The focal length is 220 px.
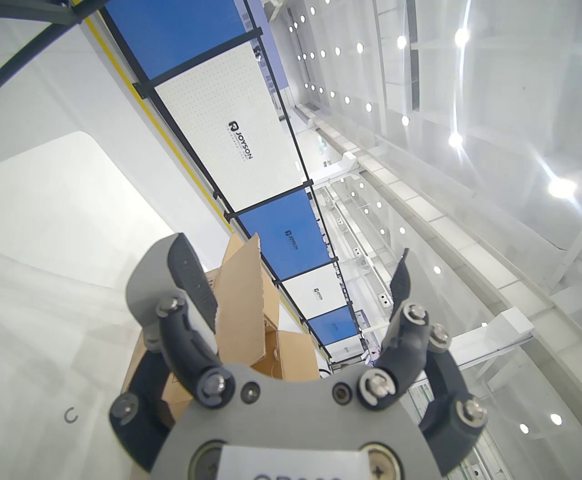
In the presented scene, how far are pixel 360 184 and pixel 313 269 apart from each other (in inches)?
209.80

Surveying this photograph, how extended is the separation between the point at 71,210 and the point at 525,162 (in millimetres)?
5604

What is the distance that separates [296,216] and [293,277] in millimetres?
1238

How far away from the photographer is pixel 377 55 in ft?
17.848

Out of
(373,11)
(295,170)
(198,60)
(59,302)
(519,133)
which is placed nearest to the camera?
(59,302)

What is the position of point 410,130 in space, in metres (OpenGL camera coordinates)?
(3.055, 2.936, -5.702)

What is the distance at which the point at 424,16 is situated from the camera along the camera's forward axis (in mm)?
3866

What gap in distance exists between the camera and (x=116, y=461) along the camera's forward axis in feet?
0.888

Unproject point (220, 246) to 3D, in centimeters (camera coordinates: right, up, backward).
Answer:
(-83.0, -6.6, -236.3)

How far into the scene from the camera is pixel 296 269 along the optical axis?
12.010 ft

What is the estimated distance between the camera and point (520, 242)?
4.136 metres

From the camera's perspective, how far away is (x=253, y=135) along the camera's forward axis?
2279 millimetres

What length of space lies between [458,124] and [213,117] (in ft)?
16.304

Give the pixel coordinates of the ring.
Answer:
(71,416)

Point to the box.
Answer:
(246, 313)

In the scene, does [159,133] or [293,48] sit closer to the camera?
[159,133]

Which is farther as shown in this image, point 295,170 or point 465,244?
point 465,244

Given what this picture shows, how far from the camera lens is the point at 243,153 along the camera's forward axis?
93.55 inches

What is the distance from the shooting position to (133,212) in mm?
486
